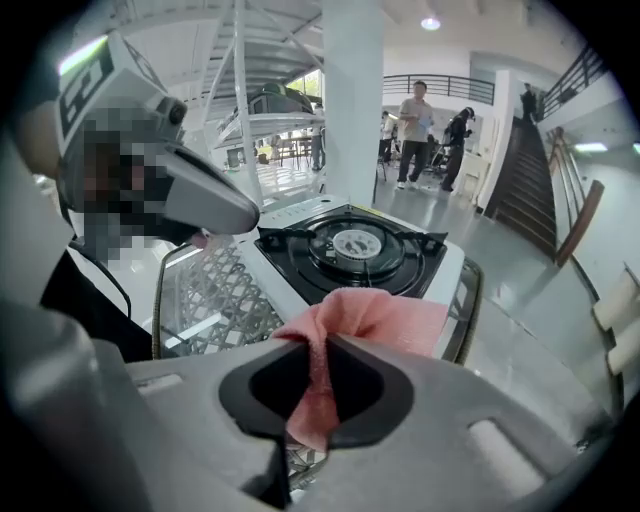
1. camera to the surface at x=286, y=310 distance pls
About 132 millimetres
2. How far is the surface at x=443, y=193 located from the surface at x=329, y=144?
About 2487 millimetres
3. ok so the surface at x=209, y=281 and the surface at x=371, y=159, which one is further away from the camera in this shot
The surface at x=371, y=159
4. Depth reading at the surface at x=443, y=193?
About 2069 millimetres
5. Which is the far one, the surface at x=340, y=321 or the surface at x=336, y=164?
The surface at x=336, y=164
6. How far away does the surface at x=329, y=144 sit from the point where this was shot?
About 744 millimetres
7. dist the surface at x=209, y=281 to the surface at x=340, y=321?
About 306 millimetres
